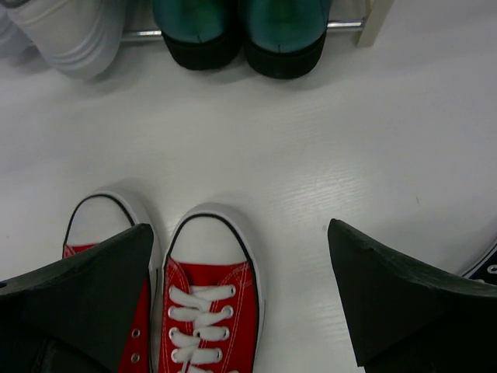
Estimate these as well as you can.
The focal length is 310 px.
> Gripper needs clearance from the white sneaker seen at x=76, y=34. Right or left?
right
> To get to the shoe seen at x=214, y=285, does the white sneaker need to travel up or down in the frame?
down
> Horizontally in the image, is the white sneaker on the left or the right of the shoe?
left
